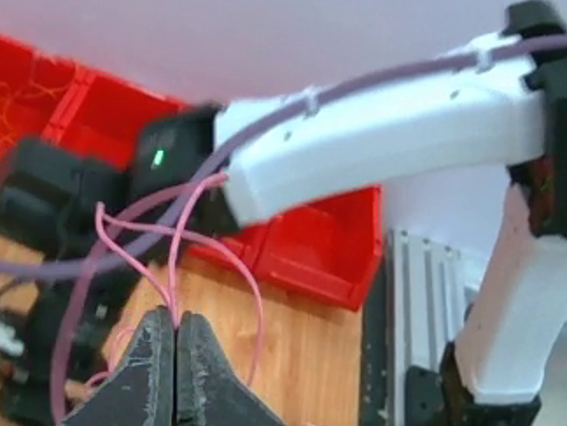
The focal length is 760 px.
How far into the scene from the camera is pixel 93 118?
881 mm

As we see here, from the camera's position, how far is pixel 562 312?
570 millimetres

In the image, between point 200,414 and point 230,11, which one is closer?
point 200,414

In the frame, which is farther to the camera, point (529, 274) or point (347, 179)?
point (529, 274)

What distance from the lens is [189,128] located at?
465 mm

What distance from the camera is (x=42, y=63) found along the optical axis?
0.844m

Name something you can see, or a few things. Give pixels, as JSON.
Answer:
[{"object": "pink strand", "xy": [172, 269]}]

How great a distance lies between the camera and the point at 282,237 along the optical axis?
35.05 inches

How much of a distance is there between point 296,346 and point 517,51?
432mm

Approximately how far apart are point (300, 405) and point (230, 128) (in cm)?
36.8

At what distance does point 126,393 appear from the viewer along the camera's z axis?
97 millimetres

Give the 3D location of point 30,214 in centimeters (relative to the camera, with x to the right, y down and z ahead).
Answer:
(-15.8, 0.1, 45.7)

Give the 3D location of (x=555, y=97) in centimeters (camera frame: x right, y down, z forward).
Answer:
(13.5, -5.8, 40.5)

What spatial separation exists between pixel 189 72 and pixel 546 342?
18.76 inches

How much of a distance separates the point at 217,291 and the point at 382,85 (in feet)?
1.317

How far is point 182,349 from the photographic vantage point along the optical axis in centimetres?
11.9

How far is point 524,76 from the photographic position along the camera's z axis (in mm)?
423

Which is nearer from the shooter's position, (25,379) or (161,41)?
(25,379)
